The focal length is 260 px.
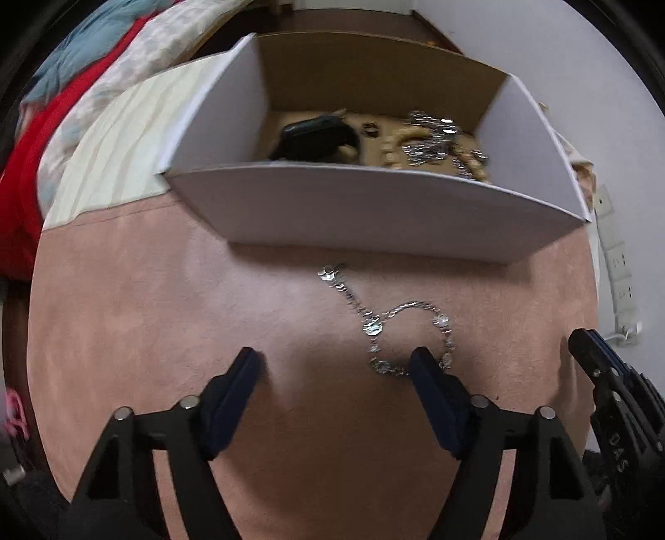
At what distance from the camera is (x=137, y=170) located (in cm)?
14.9

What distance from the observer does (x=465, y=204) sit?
0.261 feet

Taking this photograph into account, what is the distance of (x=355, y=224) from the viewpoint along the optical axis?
0.10 metres

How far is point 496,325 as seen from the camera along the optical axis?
0.13m

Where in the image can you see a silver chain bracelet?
[395, 327]

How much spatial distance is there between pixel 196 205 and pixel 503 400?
0.19 meters

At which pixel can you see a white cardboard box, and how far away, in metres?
(374,207), 0.089 metres

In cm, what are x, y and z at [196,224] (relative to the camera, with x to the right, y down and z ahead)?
(-8.5, -3.5, 13.8)

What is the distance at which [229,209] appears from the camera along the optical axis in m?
0.10

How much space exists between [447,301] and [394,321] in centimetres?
3.3

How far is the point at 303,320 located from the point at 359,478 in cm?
9.3

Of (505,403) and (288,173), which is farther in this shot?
(505,403)

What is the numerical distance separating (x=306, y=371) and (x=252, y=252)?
70 millimetres

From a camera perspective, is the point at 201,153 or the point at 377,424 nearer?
the point at 201,153

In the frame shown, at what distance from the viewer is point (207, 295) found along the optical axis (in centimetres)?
12.9

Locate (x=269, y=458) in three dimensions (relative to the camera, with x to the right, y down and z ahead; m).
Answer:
(-0.035, 0.094, 0.109)

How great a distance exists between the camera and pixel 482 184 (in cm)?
6.7

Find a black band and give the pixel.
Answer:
[315, 137]

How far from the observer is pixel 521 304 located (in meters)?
0.13

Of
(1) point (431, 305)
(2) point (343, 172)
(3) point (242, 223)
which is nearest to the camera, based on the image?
(2) point (343, 172)
